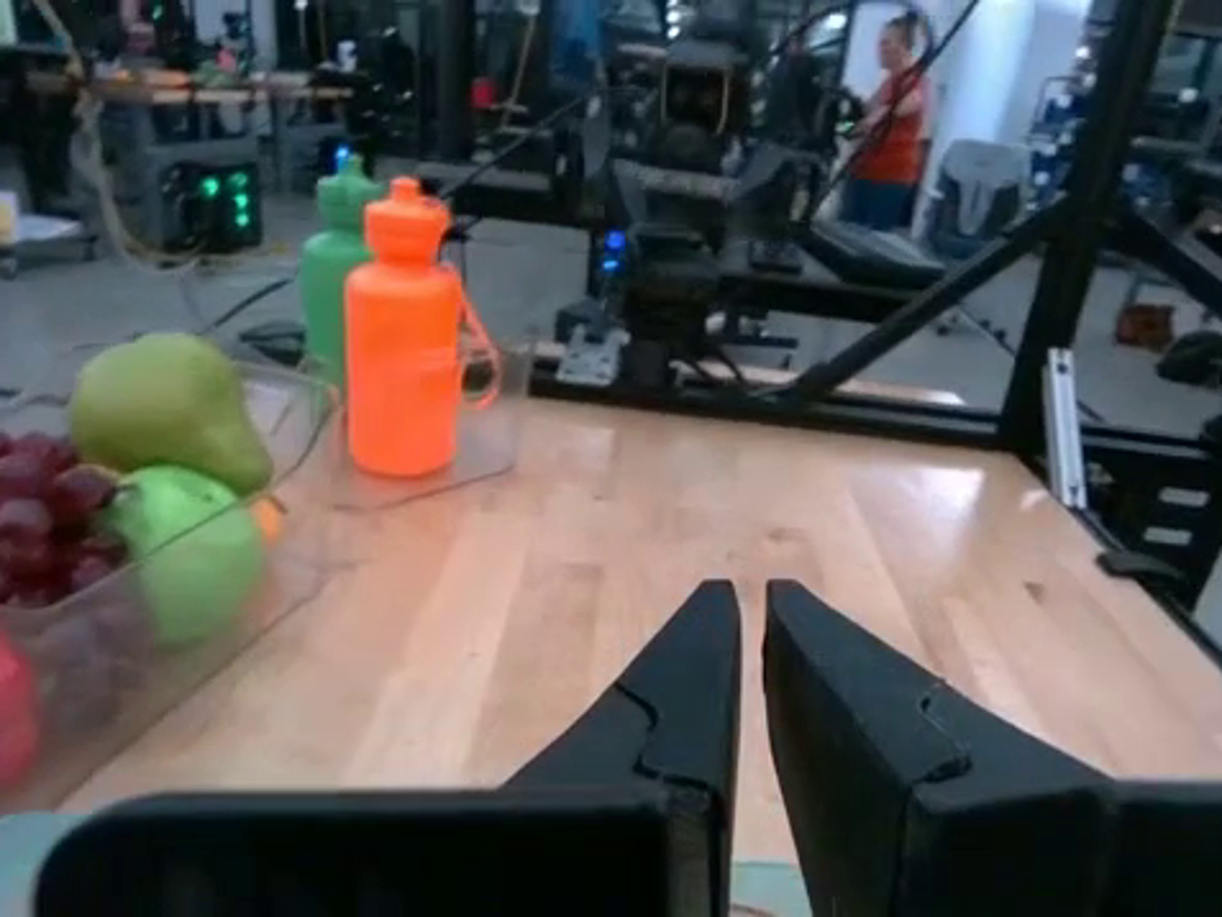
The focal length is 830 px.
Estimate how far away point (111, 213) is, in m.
3.793
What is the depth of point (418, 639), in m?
0.428
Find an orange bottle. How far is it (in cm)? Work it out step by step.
Position in the image: (403, 318)
Edges: (403, 178), (403, 477)
Size in pixels = 477 − 178 = 299 px
True size ≈ 19.9 cm
Depth = focal length × true size ÷ size in pixels = 830 × 19.9 ÷ 299 = 55.2 cm
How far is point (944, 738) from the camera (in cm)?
6.5
